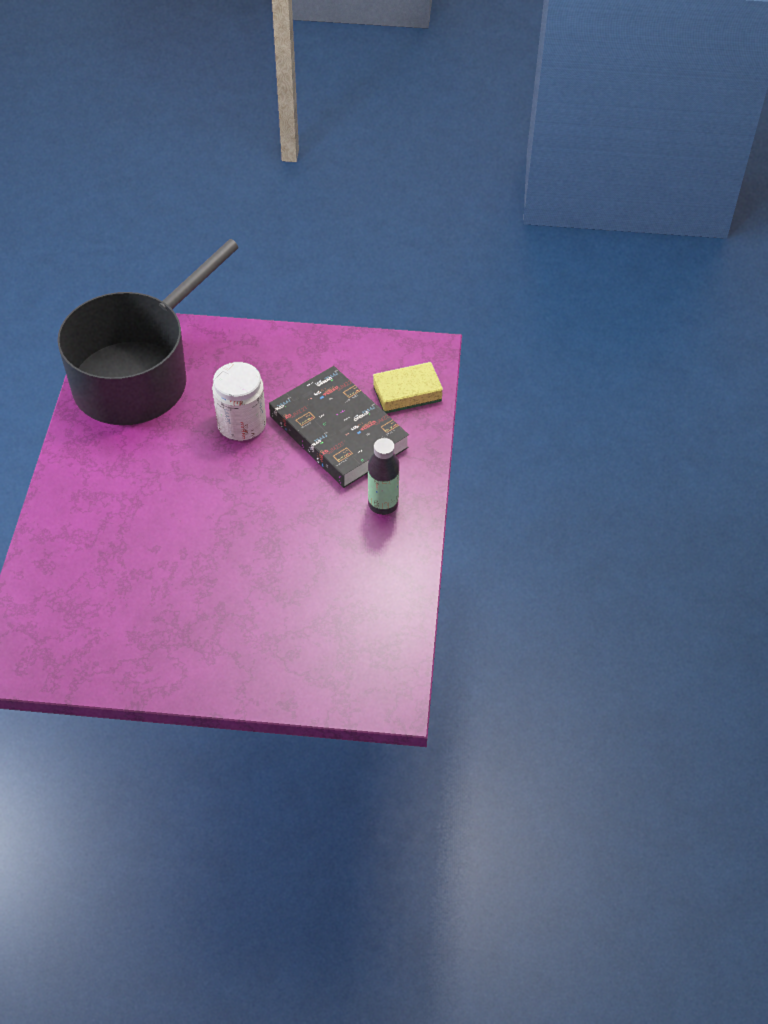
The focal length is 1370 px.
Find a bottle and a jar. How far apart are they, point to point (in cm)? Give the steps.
Bottle: at (383, 478), depth ≈ 208.2 cm
Jar: at (239, 401), depth ≈ 217.1 cm
Difference across the image ≈ 26.0 cm
Depth difference = 217.1 - 208.2 = 8.9 cm
Straight-line distance = sqrt(difference across the image^2 + depth difference^2) = sqrt(26.0^2 + 8.9^2) = 27.5 cm
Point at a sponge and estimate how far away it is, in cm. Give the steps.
Pixel: (407, 387)
Opposite edges: (376, 394), (438, 381)
Size in pixels = sqrt((438 - 376)^2 + (394 - 381)^2) = 63 px
Physical size ≈ 10.8 cm
Depth = focal length * physical size / size in pixels = 1370 * 10.8 / 63 = 234.9 cm
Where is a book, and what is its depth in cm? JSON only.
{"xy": [336, 424], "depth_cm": 222.5}
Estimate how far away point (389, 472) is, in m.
2.08
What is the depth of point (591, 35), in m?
3.19
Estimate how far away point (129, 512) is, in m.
2.15
